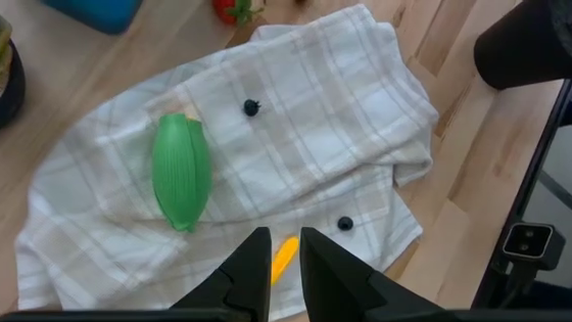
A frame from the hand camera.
If this image were spun half a turn, would the gripper appear left of the green pod?
yes
If the hand sits mid-frame, which side of it, left or right, has more room to spare because of the green pod?
right
